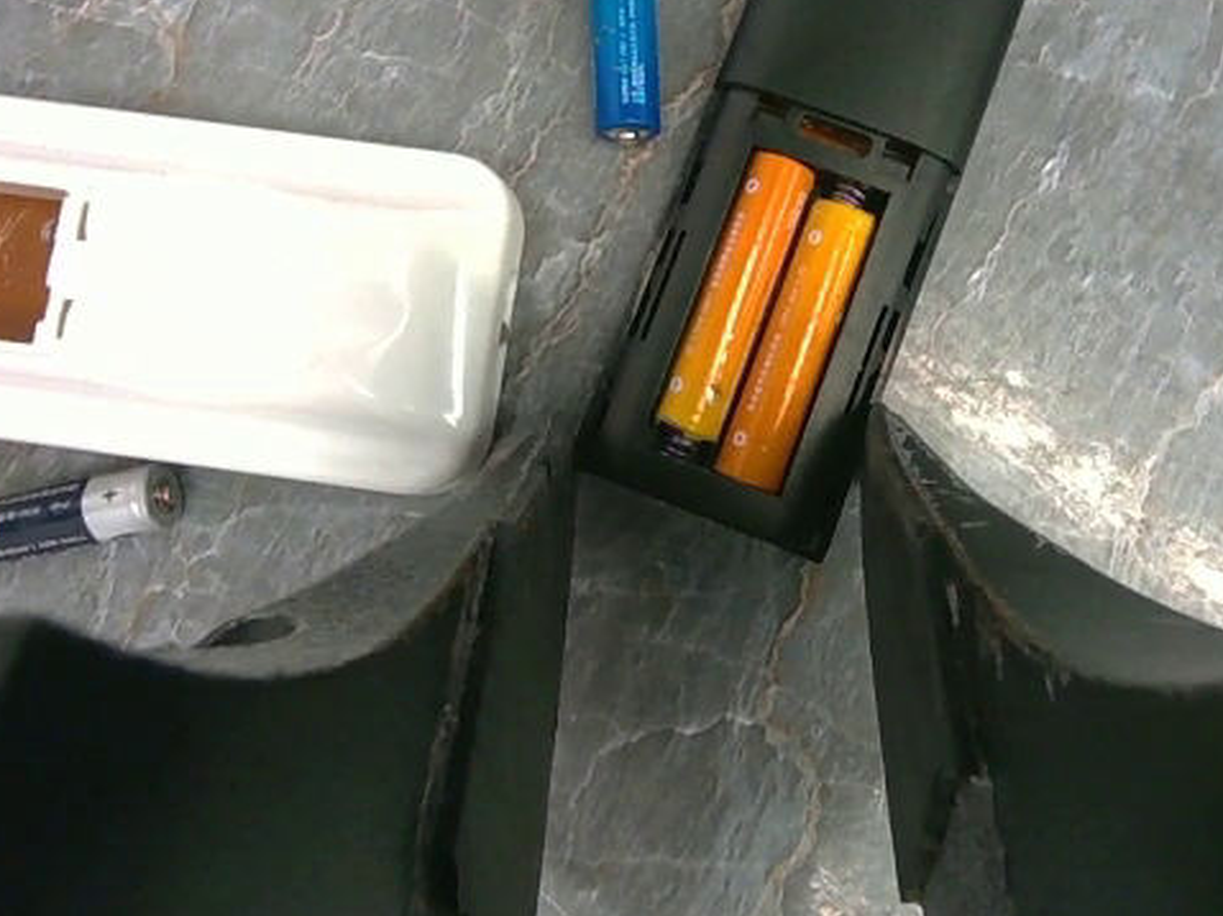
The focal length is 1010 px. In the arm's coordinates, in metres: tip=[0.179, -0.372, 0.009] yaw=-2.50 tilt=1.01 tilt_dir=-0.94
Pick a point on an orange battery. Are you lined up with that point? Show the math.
Orange battery: pixel (763, 433)
Where the gripper would land if lowered vertically: (721, 445)
Error right in the picture ≈ 0.006 m
Error up in the picture ≈ 0.002 m
Picture right, in the arm's axes = (cos(yaw), sin(yaw)) = (cos(-2.50), sin(-2.50)) = (-0.801, -0.598)
Picture up, in the arm's axes = (-sin(yaw), cos(yaw)) = (0.598, -0.801)
Move = error right * picture right + error up * picture up = 0.006 * (-0.801, -0.598) + 0.002 * (0.598, -0.801) = (-0.004, -0.005) m
Goal = tip + move = (0.179, -0.372) + (-0.004, -0.005) = (0.175, -0.377) m
Distance to move = sqrt((-0.004)^2 + (-0.005)^2) = 0.006 m
Lined up (within 0.02 m)? 0.006 < 0.02, so yes
